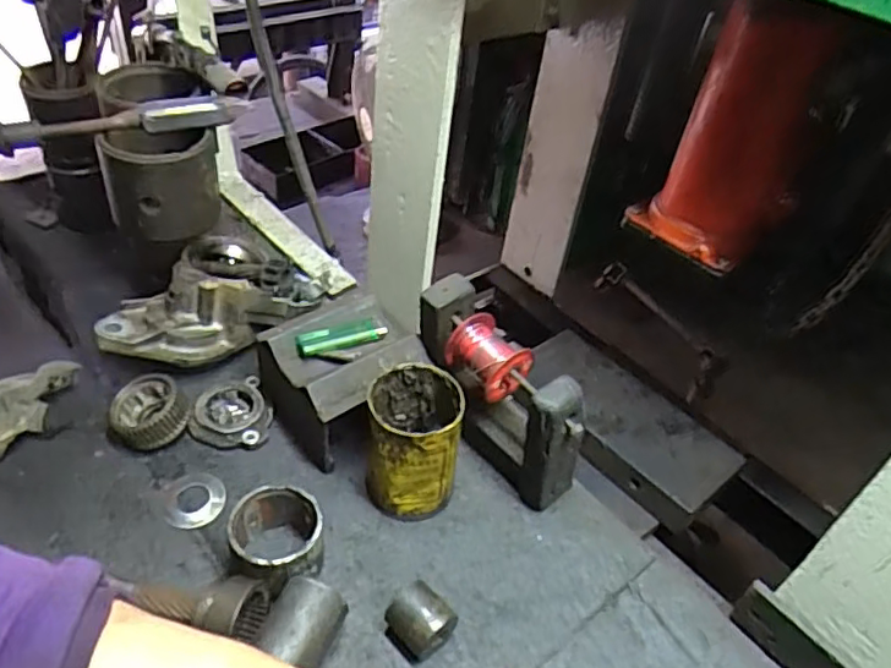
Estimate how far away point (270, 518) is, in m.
0.51
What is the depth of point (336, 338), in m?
0.61
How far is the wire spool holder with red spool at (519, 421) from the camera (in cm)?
59.9
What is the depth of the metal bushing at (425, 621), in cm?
50.6
